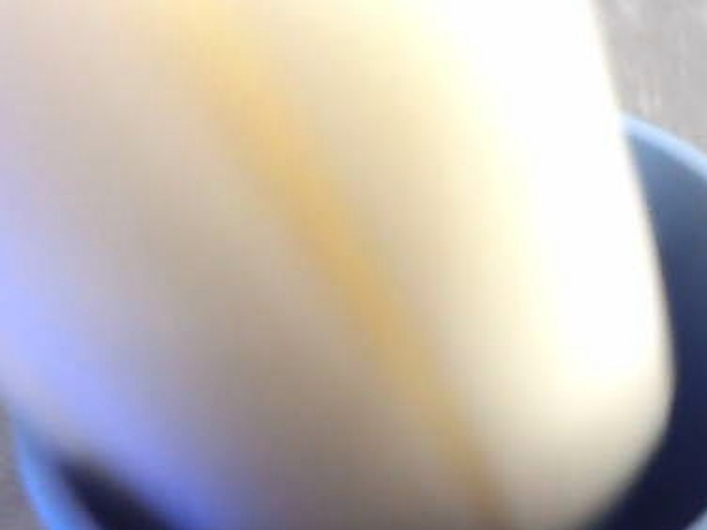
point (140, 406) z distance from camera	9 cm
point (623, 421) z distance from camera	11 cm
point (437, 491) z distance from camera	10 cm
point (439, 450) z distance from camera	10 cm
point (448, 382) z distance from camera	10 cm
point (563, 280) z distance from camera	10 cm
